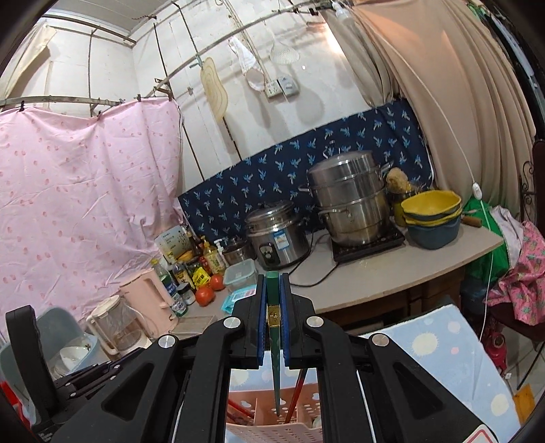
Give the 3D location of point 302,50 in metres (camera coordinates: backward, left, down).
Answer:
(-0.896, -0.168, -1.042)

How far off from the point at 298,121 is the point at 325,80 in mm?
302

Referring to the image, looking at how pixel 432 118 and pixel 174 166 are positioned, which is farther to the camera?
pixel 174 166

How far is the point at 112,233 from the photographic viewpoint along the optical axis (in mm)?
732

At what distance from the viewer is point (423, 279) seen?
0.48 m

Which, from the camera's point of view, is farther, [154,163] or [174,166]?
[174,166]

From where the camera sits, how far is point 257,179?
1087 millimetres

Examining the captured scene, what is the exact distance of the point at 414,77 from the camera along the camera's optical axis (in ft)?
2.02

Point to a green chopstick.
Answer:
(273,327)

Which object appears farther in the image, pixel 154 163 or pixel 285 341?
pixel 154 163

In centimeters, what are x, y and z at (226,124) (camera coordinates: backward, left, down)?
(-113.0, 28.3, -62.3)

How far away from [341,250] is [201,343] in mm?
746

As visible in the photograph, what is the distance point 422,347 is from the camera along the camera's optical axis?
0.31 m

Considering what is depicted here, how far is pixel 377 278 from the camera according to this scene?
1.900ft

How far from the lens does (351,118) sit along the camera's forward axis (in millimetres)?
886

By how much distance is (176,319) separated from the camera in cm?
70.8

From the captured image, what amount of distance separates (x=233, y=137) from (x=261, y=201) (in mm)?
430

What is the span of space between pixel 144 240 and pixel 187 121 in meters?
0.79
